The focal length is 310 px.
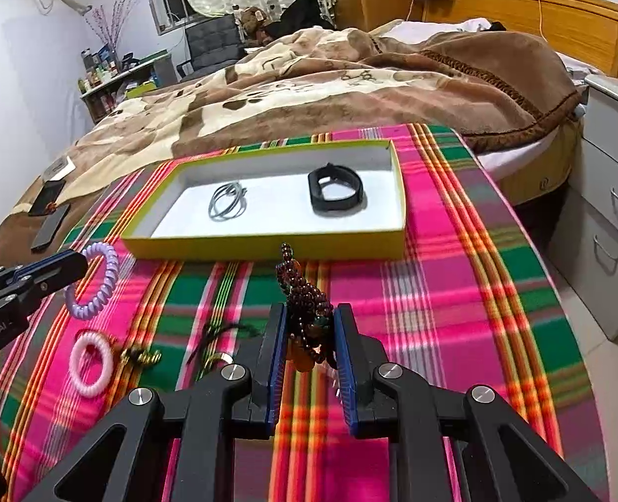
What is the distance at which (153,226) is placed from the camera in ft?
1.084

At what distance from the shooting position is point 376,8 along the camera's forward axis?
1.437 m

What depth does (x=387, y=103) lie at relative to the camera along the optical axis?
2.058ft

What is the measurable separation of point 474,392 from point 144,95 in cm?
186.2

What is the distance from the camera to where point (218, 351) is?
0.676 ft

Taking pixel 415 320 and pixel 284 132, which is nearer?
pixel 415 320

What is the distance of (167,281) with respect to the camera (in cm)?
26.7

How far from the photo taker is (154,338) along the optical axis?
0.726 feet

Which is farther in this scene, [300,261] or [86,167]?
[86,167]

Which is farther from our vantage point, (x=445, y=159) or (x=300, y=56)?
(x=300, y=56)

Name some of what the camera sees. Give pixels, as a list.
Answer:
- dark beaded bracelet (305,306)

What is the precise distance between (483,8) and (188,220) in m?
1.655

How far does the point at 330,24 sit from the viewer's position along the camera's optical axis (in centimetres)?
202.8

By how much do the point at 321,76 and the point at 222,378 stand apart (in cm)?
102.9

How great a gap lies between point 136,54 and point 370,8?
6.519ft

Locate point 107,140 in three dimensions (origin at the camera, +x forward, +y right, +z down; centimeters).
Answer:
(85.7, -71.5, -38.3)

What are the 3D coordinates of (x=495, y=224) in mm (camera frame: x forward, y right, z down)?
(242, 172, -23)

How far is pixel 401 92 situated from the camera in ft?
2.198
